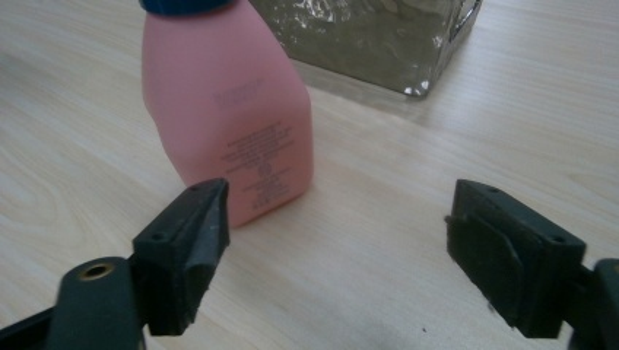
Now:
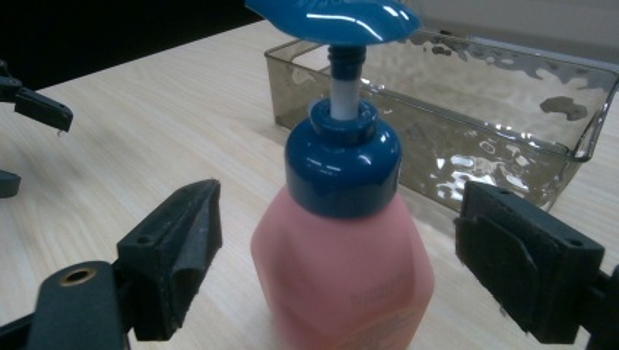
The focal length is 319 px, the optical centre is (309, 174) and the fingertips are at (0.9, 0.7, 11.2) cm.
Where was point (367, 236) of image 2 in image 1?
[218, 33]
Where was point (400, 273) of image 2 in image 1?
[260, 78]
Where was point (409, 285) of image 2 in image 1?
[275, 94]
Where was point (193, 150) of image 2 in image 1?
[108, 63]
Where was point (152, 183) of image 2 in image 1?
[67, 96]
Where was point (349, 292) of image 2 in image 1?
[211, 92]
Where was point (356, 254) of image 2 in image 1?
[214, 56]
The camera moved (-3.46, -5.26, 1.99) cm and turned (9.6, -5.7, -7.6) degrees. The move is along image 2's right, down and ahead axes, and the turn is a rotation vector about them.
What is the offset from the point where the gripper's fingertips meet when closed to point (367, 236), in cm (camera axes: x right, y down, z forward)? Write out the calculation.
Match in image 1: (218, 33)
Lens distortion: small
Without the rotation = (218, 33) rotated by (-9.6, 5.7, 7.6) degrees = (270, 87)
Disparity in y = 87 - 236 = -149 px
Pixels from centre = 87 - 174 = -87 px
Depth = (focal length * move down - pixels from centre * move ahead) / disparity = (319 * (-5.26) - (-87) * 1.99) / (-149) = (-1677.94 - (-173.13)) / (-149) = -1504.81 / (-149) = 10.1 cm
Right of the camera = (x - centre x) * depth / focal length = (367 - 309) * 10.1 / 319 = 1.8 cm
Down from the camera = (y - centre y) * depth / focal length = (236 - 174) * 10.1 / 319 = 2.0 cm
Offset = (right, down, depth) - fingertips = (1.8, 2.0, 10.1) - (0.9, 0.7, 11.2) = (0.9, 1.3, -1.1) cm
Between the fingers? yes
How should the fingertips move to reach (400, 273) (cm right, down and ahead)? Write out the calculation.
Match in image 1: (260, 78)
Lens distortion: small
Without the rotation = (260, 78) rotated by (-9.6, 5.7, 7.6) degrees = (302, 131)
Disparity in y = 131 - 273 = -142 px
Pixels from centre = 131 - 174 = -43 px
Depth = (focal length * move down - pixels from centre * move ahead) / disparity = (319 * (-5.26) - (-43) * 1.99) / (-142) = (-1677.94 - (-85.57)) / (-142) = -1592.37 / (-142) = 11.2 cm
Right of the camera = (x - centre x) * depth / focal length = (400 - 309) * 11.2 / 319 = 3.2 cm
Down from the camera = (y - centre y) * depth / focal length = (273 - 174) * 11.2 / 319 = 3.5 cm
Offset = (right, down, depth) - fingertips = (3.2, 3.5, 11.2) - (0.9, 0.7, 11.2) = (2.3, 2.8, 0.0) cm
Between the fingers? no
